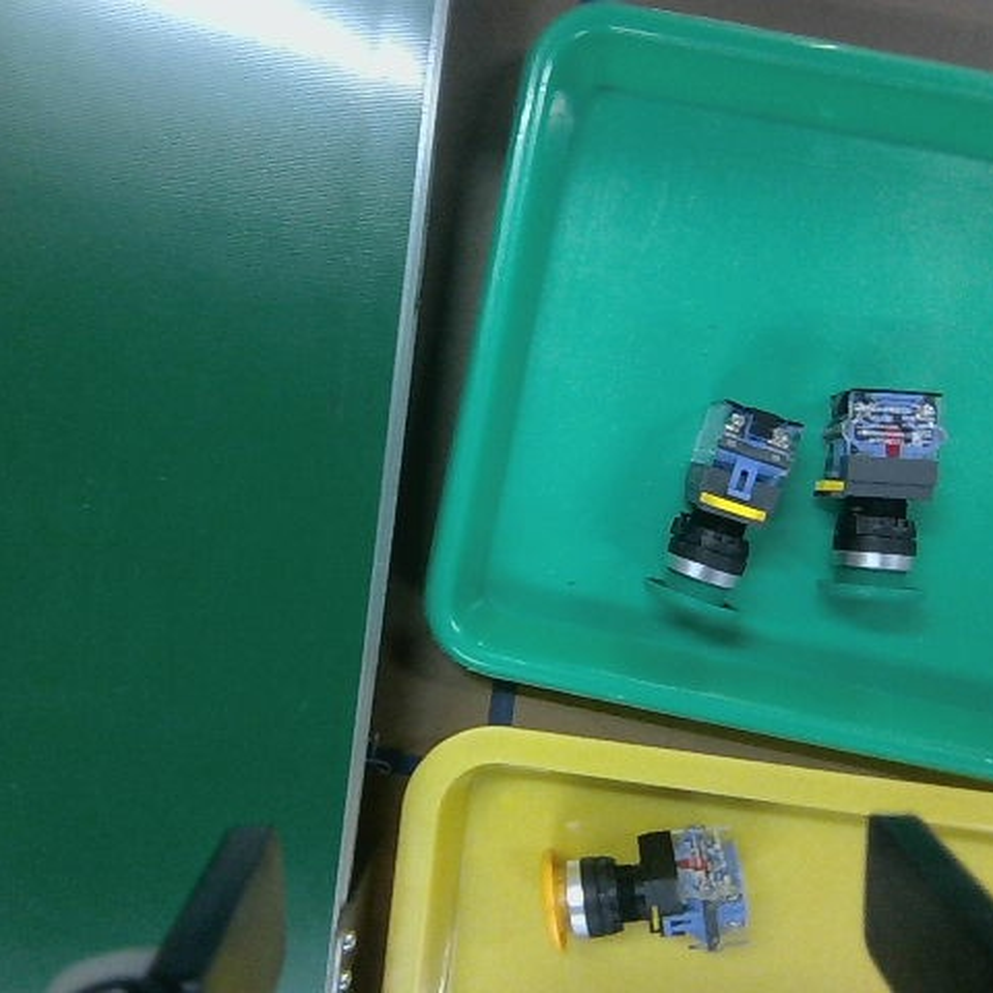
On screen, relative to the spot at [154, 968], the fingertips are higher.
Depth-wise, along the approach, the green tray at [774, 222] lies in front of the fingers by 22.5 centimeters.
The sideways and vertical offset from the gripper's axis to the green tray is 9.5 centimeters to the right and 14.5 centimeters up.
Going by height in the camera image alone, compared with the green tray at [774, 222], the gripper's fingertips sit lower.
